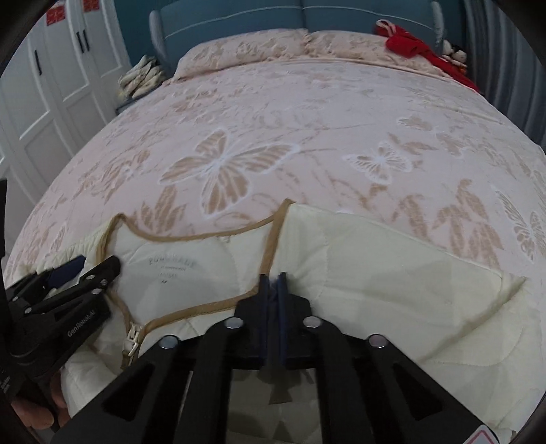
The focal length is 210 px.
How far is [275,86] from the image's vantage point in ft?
1.286

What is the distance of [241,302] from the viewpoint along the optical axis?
94mm

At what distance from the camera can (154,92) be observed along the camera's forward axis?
0.774 meters

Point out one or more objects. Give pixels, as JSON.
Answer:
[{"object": "pillows", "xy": [245, 47]}]

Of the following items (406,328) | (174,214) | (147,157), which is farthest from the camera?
(147,157)

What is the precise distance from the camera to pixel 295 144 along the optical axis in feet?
0.713

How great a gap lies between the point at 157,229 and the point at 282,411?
0.168 m

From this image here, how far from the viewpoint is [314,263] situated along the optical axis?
123 millimetres

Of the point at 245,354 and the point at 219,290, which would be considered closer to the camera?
the point at 245,354

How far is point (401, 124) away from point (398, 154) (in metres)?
0.096

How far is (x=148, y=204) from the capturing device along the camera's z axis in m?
0.193

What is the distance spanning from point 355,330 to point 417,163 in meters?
0.183

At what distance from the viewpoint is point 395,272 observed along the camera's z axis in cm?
11.0

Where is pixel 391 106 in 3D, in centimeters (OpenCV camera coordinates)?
(20.3, -21.2, 27.8)

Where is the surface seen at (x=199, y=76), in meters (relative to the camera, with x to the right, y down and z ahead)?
(-0.341, -0.694, 0.729)

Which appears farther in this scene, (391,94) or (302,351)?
(391,94)

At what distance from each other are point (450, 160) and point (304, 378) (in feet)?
0.880

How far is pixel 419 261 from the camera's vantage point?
0.111 metres
